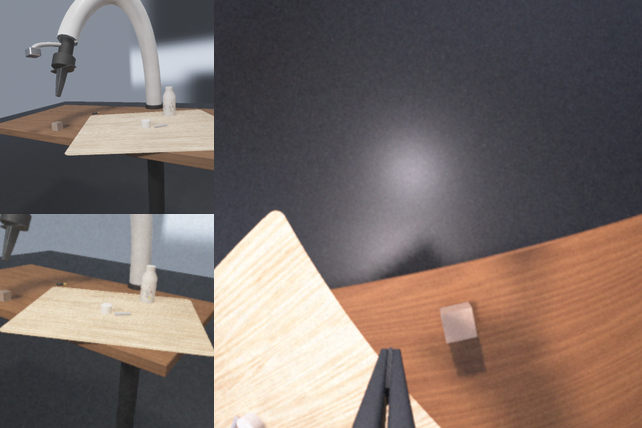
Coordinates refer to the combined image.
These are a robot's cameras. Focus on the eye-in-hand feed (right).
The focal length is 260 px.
| lateral gap from the jaws to the cube | 5.2 cm right. |
| the driver bit side relative to gripper (left/right) | Left. |
| TCP aim correction toward the cylinder | 20.4 cm left, 21.4 cm down. |
| the driver bit vertical misalignment, end effector frame | 24.9 cm down. |
